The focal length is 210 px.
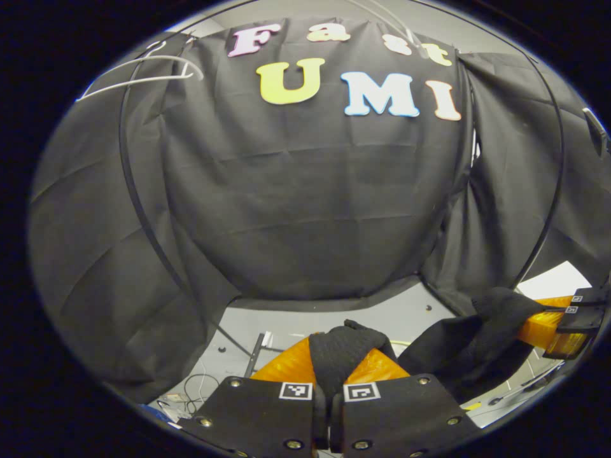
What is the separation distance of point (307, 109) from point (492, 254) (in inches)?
46.89

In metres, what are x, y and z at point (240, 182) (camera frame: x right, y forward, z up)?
(-0.301, 0.882, 0.242)

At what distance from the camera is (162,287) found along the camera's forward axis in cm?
72.0

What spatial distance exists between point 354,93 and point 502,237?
1055 mm

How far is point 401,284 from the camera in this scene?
1037 mm

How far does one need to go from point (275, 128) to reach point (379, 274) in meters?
0.985

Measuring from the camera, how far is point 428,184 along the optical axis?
0.867m

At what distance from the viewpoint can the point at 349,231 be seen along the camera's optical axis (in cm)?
94.4

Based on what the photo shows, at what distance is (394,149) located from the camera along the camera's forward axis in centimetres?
82.1

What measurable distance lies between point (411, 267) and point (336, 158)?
32.15 inches

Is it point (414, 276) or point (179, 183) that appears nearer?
point (179, 183)

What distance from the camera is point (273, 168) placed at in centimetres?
86.7

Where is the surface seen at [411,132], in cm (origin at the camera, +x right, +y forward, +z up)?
(50.2, 79.1, 54.4)

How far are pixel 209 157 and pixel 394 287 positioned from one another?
48.84 inches

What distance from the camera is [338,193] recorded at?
892mm

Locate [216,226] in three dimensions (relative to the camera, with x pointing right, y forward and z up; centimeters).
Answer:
(-43.9, 93.6, 1.3)

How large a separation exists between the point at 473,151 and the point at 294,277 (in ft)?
4.298

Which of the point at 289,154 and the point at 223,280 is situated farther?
the point at 223,280

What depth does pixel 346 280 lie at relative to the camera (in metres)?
1.038

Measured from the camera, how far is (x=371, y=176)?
865 millimetres

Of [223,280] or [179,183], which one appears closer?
[179,183]
